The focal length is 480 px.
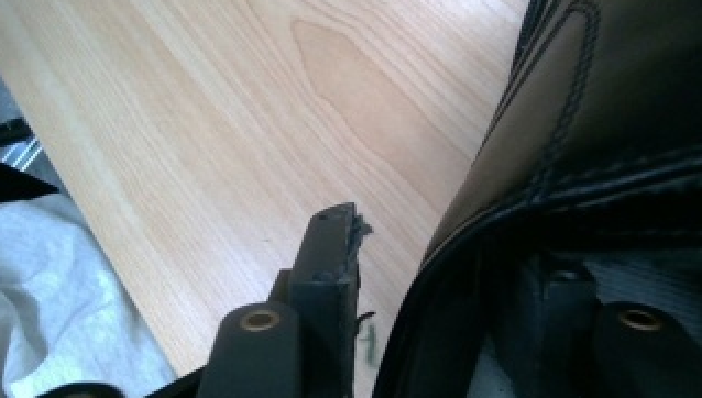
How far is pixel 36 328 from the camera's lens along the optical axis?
216 mm

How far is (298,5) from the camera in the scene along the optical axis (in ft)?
0.631

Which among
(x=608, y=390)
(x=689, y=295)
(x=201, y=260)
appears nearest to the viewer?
(x=608, y=390)

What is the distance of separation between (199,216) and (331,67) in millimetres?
79

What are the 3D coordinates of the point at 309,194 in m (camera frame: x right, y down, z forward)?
(-0.015, -0.001, 0.177)

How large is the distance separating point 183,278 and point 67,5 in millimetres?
155

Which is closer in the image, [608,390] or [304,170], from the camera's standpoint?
[608,390]

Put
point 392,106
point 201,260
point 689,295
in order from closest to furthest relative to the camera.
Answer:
point 689,295
point 392,106
point 201,260

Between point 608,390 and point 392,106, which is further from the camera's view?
point 392,106

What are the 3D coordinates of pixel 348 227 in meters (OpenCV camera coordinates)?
(0.000, 0.006, 0.095)

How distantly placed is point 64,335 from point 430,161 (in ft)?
0.532

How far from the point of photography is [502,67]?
0.157 meters

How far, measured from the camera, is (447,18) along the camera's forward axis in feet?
0.547

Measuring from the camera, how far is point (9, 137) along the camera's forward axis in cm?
115.1

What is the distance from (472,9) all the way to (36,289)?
23.2 centimetres

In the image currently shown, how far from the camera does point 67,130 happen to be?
0.762 feet

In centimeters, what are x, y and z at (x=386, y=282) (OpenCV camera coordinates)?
(1.2, 2.8, 16.0)

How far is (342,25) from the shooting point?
0.183m

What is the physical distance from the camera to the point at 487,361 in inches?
5.29

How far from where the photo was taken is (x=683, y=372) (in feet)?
0.190

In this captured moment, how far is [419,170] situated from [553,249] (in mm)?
85

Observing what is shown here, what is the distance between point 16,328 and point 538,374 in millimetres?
222

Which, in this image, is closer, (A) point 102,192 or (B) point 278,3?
(B) point 278,3
